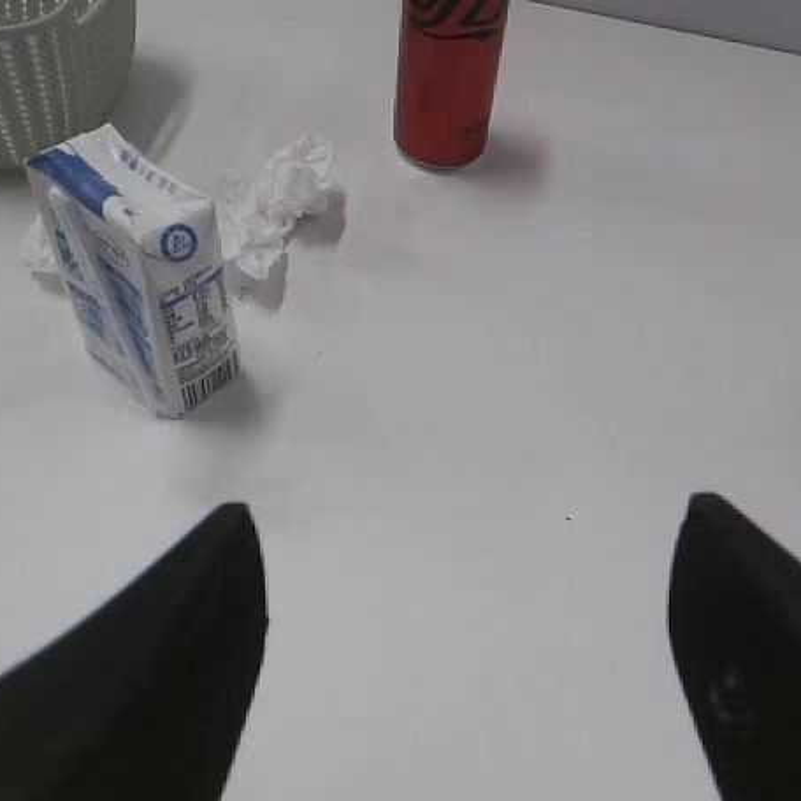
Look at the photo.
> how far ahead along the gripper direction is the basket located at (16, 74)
About 31.2 cm along the axis.
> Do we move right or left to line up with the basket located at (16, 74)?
My answer: left.
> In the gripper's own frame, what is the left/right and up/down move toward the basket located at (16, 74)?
Move the gripper 19.6 cm to the left and 4.1 cm up.
